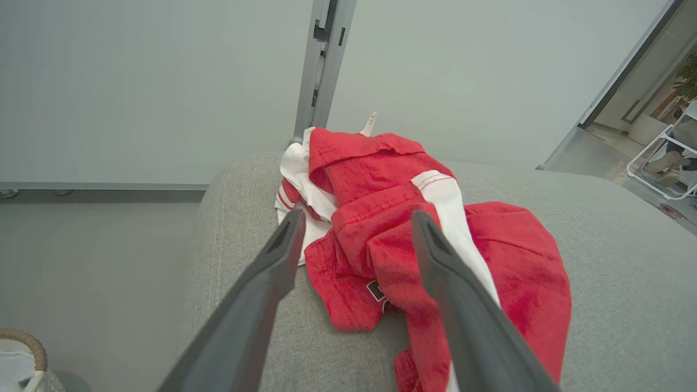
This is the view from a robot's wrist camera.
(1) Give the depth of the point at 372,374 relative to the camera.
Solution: roughly 0.191 metres
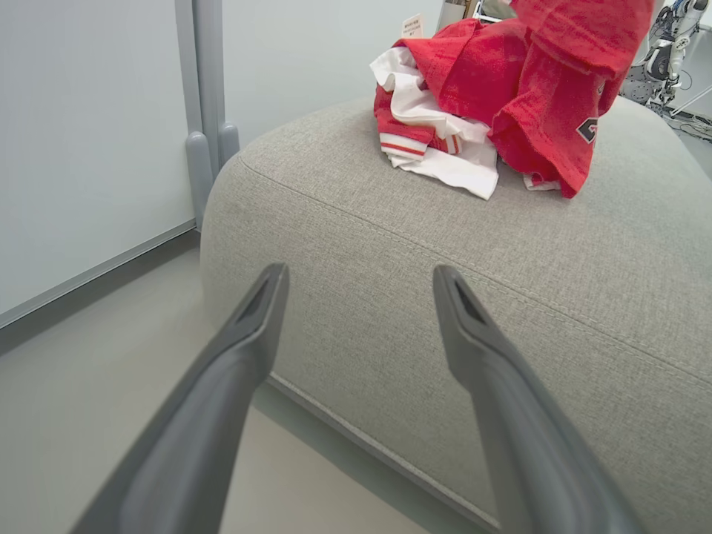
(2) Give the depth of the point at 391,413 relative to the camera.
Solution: roughly 0.325 metres
